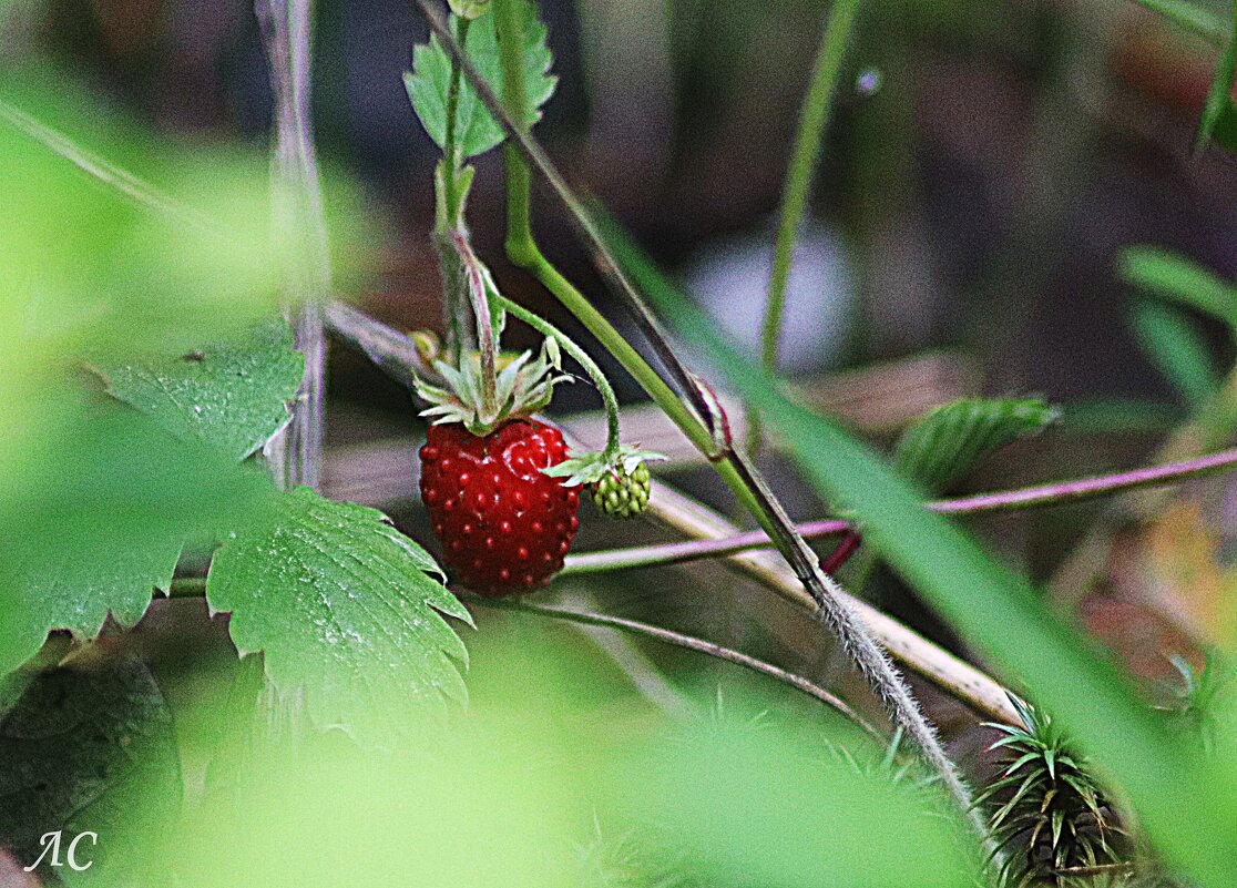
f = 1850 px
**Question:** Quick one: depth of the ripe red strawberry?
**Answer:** It's 5.4 inches away.

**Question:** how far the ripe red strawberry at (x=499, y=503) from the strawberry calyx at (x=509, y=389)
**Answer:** Roughly 0.4 inches in a straight line.

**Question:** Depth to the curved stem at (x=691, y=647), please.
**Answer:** 5.5 inches or so.

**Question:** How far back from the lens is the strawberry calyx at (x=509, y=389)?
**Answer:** 5.5 inches.

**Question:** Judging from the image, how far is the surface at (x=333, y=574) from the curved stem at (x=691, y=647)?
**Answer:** roughly 1.2 inches

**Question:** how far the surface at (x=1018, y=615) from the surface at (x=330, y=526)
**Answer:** approx 2.1 inches

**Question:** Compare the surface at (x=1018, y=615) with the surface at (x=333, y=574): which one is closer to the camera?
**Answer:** The nearer one is the surface at (x=1018, y=615).

